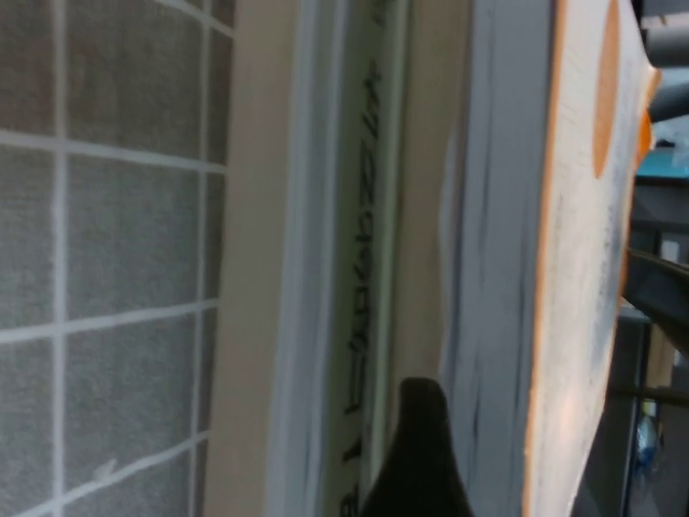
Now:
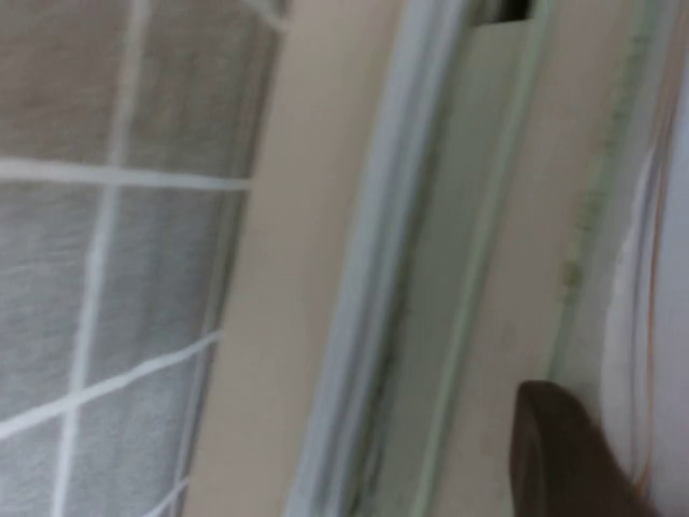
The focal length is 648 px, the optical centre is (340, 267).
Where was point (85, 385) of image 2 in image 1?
[68, 318]
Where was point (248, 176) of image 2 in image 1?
[222, 162]
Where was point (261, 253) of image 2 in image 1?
[235, 225]
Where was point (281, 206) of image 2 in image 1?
[246, 181]
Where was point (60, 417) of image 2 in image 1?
[48, 340]
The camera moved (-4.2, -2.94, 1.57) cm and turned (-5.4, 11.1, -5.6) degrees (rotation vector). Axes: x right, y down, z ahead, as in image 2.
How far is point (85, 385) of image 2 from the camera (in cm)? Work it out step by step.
In image 1: (68, 318)
Lens distortion: small
Corrected for the turn = (68, 318) rotated by (5.4, -11.1, 5.6) degrees = (-96, 223)
Parallax in x = -96 - 85 = -181 px
Pixels from centre = -96 - 340 = -436 px
Depth = (focal length × move right - pixels from centre × move ahead) / parallax = (648 × (-4.2) - (-436) × 1.57) / (-181) = (-2721.6 - (-684.52)) / (-181) = -2037.08 / (-181) = 11.3 cm
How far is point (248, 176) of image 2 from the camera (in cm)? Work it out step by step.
In image 1: (222, 162)
Lens distortion: small
Corrected for the turn = (222, 162) rotated by (5.4, -11.1, 5.6) degrees = (97, 72)
Parallax in x = 97 - 248 = -151 px
Pixels from centre = 97 - 340 = -243 px
Depth = (focal length × move right - pixels from centre × move ahead) / parallax = (648 × (-4.2) - (-243) × 1.57) / (-151) = (-2721.6 - (-381.51)) / (-151) = -2340.09 / (-151) = 15.5 cm
